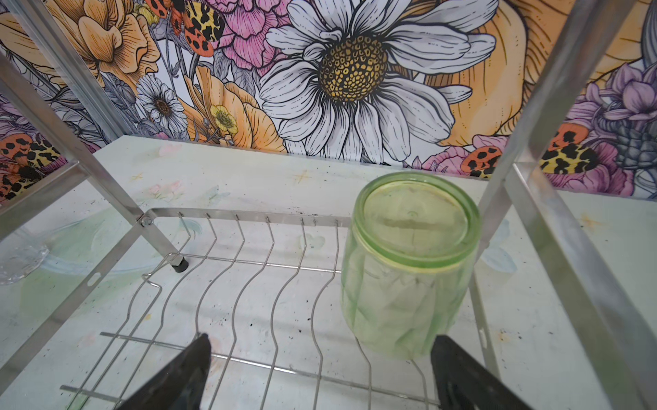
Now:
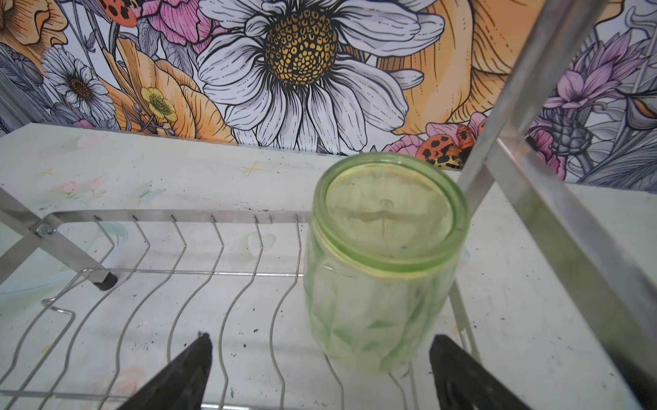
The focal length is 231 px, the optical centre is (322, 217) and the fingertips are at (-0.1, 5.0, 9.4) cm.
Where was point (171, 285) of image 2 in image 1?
[232, 272]
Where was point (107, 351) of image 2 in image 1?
[191, 323]
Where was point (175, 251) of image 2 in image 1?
[236, 244]
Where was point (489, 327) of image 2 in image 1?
[534, 339]
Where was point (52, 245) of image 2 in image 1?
[149, 234]
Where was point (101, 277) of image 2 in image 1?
[178, 261]
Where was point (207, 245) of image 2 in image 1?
[261, 241]
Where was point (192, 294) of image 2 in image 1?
[249, 280]
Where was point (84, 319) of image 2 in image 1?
[169, 295]
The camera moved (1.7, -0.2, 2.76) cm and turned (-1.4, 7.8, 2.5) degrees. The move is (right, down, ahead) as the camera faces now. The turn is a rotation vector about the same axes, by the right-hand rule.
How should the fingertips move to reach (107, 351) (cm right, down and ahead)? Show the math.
Match in image 1: (191, 323)
Lens distortion: small
Corrected for the turn = (191, 323) rotated by (1.4, -7.8, -2.5) degrees = (153, 332)
Disparity in x = 153 - 107 = 46 px
Pixels from centre = 153 - 322 = -169 px
Depth = (focal length × move right - pixels from centre × move ahead) / disparity = (231 × 1.7 - (-169) × 2.76) / 46 = (392.7 - (-466.44)) / 46 = 859.14 / 46 = 18.7 cm
Right of the camera ≈ -17.4 cm
Down from the camera ≈ 10.1 cm
Offset = (right, down, depth) - fingertips = (-17.4, 10.1, 18.7) - (-0.1, 5.0, 9.4) = (-17.3, 5.1, 9.3) cm
If I closed now, would that point be between the fingertips? no
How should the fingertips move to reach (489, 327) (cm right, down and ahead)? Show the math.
Match in image 1: (534, 339)
Lens distortion: small
Corrected for the turn = (534, 339) rotated by (1.4, -7.8, -2.5) degrees = (485, 312)
Disparity in y = 312 - 327 = -15 px
Pixels from centre = 312 - 217 = 95 px
Depth = (focal length × move down - pixels from centre × move ahead) / disparity = (231 × (-0.2) - 95 × 2.76) / (-15) = (-46.2 - 262.2) / (-15) = -308.4 / (-15) = 20.6 cm
Right of the camera ≈ 15.0 cm
Down from the camera ≈ 9.1 cm
Offset = (right, down, depth) - fingertips = (15.0, 9.1, 20.6) - (-0.1, 5.0, 9.4) = (15.1, 4.1, 11.2) cm
If I closed now, would that point be between the fingertips? no
